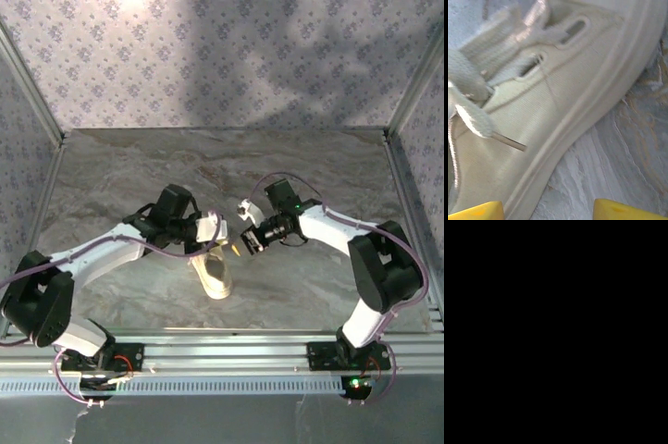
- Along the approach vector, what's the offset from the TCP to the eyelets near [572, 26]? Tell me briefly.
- I'd say 68 mm.
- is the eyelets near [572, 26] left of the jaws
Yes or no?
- no
